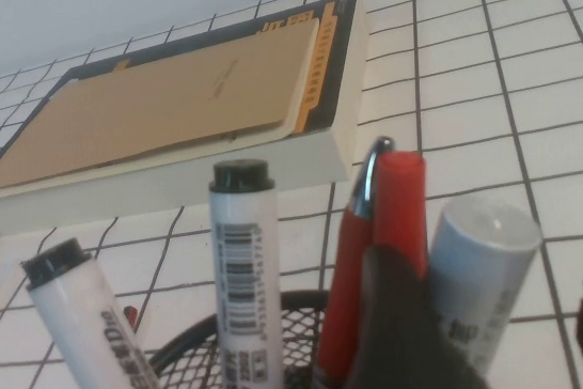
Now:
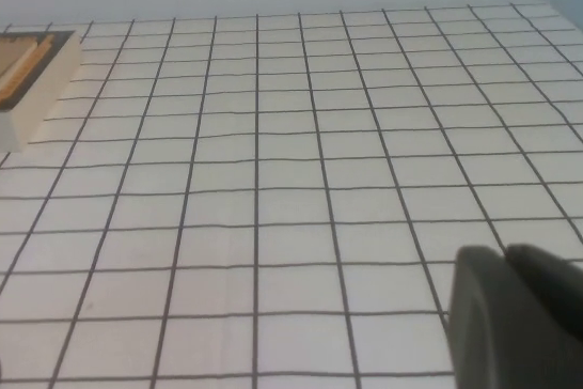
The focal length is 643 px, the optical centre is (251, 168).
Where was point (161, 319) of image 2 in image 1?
out of view
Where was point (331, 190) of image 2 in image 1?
out of view
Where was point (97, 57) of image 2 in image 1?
[387, 18]
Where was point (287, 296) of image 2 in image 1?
out of view
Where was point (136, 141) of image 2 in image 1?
[516, 138]
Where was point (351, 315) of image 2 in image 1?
out of view
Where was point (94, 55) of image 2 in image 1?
[381, 16]
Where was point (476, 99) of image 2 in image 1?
out of view
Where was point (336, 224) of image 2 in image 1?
out of view
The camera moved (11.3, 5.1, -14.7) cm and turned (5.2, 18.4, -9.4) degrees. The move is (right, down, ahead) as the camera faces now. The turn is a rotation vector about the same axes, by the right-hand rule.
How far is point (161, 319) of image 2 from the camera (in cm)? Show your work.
Same point in image 1: out of view, so can't triangulate
Estimated depth ≈ 33.8 cm
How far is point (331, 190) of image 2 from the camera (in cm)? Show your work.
Same point in image 1: out of view, so can't triangulate
Estimated depth ≈ 43.4 cm
